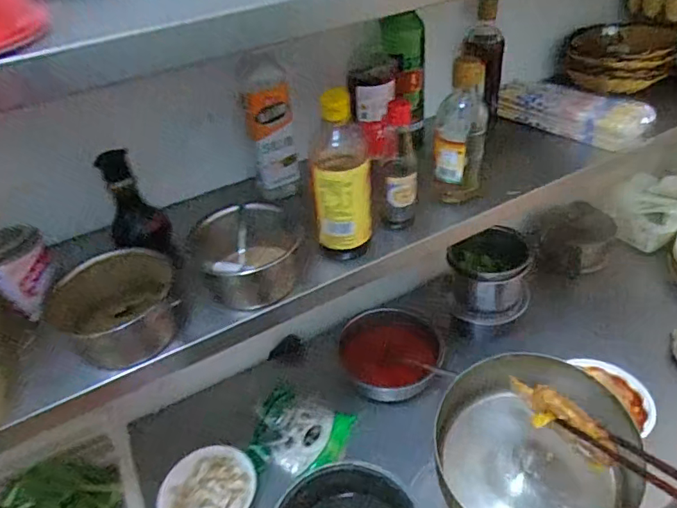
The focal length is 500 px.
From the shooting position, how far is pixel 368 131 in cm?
72.8

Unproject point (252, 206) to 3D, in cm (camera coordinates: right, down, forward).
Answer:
(-10.8, -5.9, 63.0)

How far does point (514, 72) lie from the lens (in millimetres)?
933

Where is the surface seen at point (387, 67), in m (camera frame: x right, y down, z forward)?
(0.072, -0.275, 0.734)

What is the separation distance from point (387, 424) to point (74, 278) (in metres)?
0.550

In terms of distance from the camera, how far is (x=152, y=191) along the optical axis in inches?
26.97

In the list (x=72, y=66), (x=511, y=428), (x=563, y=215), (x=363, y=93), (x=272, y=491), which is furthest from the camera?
(x=563, y=215)

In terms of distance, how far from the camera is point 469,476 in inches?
19.72

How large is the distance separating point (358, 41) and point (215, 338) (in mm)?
442

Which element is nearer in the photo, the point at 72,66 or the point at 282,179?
the point at 72,66

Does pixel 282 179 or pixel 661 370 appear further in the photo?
pixel 661 370

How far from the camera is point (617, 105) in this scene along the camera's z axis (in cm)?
77.6

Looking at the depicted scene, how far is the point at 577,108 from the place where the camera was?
2.636 feet

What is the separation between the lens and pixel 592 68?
0.938 meters

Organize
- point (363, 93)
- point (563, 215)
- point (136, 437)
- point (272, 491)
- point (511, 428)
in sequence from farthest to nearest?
point (563, 215), point (136, 437), point (272, 491), point (363, 93), point (511, 428)

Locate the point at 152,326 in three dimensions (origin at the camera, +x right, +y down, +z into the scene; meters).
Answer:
(-0.202, 0.078, 0.543)

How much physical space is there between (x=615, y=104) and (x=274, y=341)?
0.733 meters

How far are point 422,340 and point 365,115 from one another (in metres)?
0.438

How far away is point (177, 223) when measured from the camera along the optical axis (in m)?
0.690

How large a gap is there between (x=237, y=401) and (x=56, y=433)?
317 millimetres

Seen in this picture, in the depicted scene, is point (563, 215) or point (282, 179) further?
point (563, 215)

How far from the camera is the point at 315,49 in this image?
0.680 m

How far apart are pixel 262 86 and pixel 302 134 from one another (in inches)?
3.30
